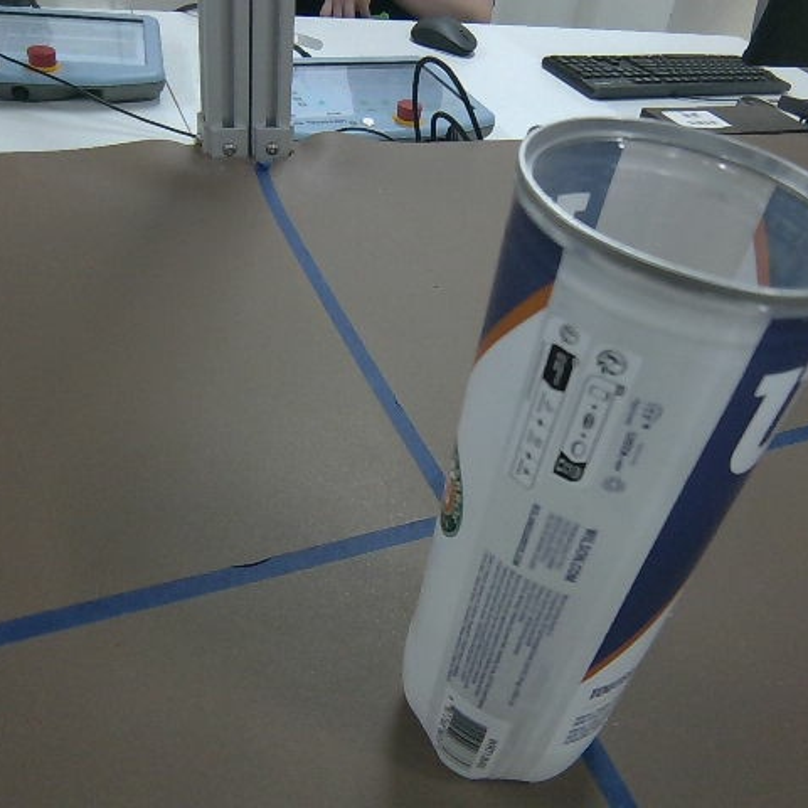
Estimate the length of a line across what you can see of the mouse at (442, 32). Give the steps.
Physical size ≈ 10.3 cm
Edge pixels: (414, 25), (477, 42)
Size in the image = √((477 - 414)² + (42 - 25)²) = 65 px
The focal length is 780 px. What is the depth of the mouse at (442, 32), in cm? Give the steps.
Depth = focal length × physical size / size in the image = 780 × 10.3 / 65 = 123.6 cm
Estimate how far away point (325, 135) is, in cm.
65.3
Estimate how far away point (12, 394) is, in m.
0.380
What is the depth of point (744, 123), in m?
0.988
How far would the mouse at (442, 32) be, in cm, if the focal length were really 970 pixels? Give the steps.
Depth = focal length × physical size / size in the image = 970 × 10.3 / 65 = 153.7 cm
